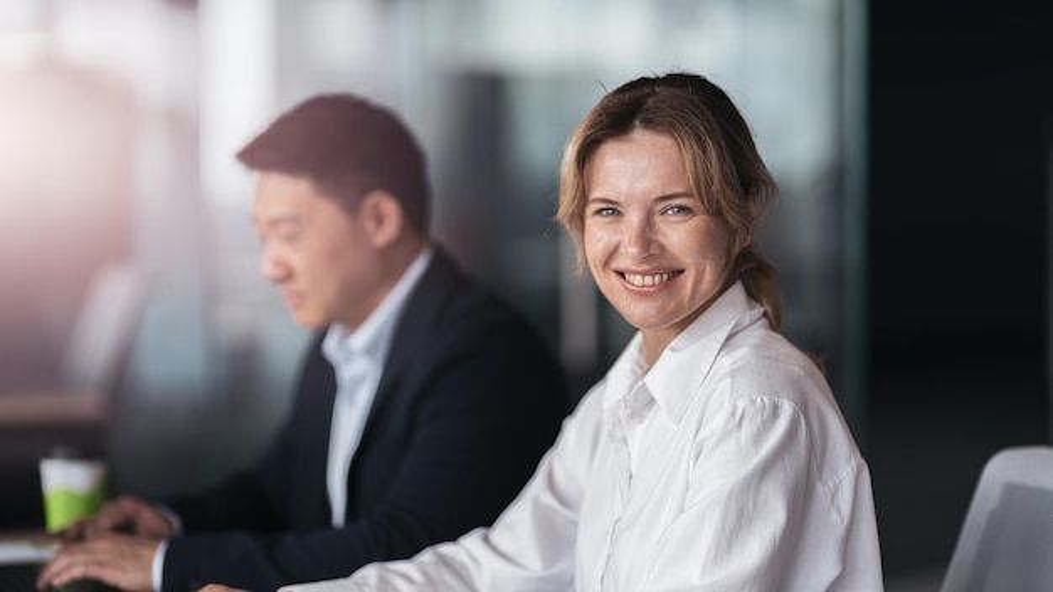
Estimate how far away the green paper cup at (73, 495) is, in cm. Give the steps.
Endpoints: (55, 457), (55, 532)
True size ~ 8.0 cm
Size in the image = 532 - 457 = 75 px
Focal length ~ 2510 px
Distance from the camera = focal length * true size / size in the image = 2510 * 8.0 / 75 = 267.7 cm
